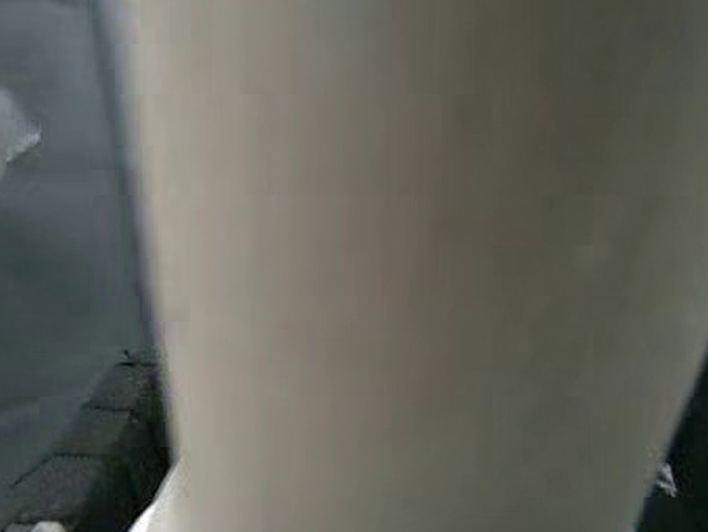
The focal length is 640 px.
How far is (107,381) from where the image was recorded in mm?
81

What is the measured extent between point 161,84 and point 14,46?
0.228 m

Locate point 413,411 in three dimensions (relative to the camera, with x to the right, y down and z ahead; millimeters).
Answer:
(5, 11, 48)

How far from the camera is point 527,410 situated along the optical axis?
0.156 feet

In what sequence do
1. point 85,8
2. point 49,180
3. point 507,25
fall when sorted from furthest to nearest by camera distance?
point 85,8, point 49,180, point 507,25

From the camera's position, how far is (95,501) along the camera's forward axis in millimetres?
65

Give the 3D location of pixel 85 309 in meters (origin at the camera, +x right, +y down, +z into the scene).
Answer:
(-0.067, 0.011, 0.165)

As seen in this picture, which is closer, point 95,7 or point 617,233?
point 617,233

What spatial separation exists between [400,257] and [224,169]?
1.4 cm

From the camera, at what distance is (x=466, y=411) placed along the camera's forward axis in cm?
4.7

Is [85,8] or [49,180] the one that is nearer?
[49,180]

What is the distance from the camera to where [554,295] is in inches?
1.68

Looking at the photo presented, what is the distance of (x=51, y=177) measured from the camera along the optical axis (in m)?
0.196

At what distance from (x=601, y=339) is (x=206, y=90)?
0.033 m

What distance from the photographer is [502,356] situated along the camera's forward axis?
0.045 meters

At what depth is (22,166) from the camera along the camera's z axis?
0.650 feet

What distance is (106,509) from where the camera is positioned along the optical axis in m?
0.067

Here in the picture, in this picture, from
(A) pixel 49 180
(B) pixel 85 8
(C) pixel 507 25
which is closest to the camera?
(C) pixel 507 25

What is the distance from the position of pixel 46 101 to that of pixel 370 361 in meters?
0.210

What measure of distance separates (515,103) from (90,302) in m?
0.151

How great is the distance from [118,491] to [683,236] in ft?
0.200

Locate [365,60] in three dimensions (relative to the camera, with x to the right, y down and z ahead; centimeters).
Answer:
(0.1, -1.2, 3.8)
